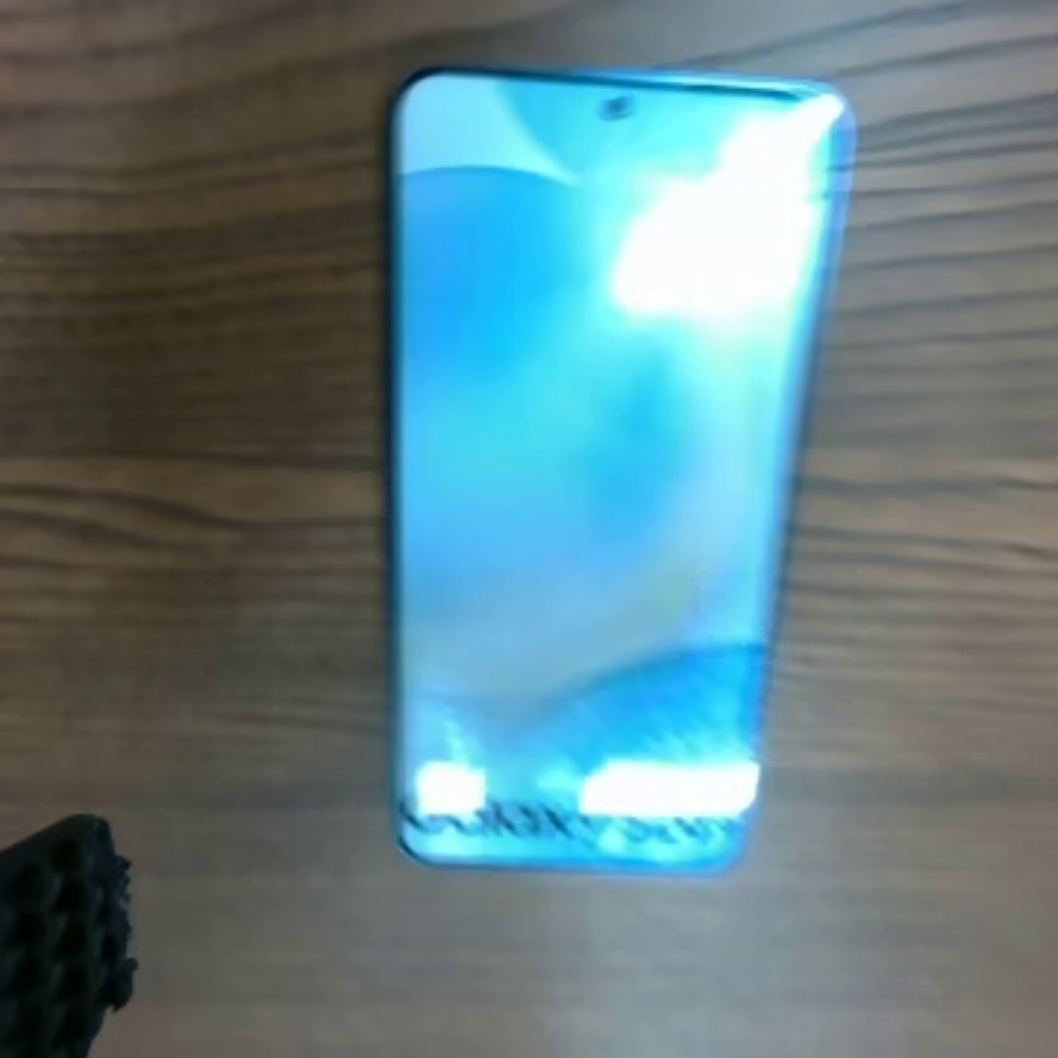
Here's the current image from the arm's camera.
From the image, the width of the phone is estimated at 7.5 cm.
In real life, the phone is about 15.8 cm long.
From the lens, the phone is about 16.1 cm away.
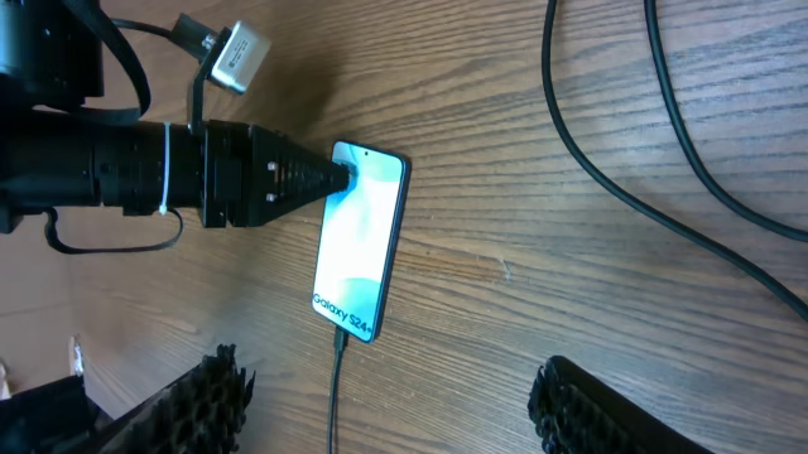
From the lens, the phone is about 33.2 cm away.
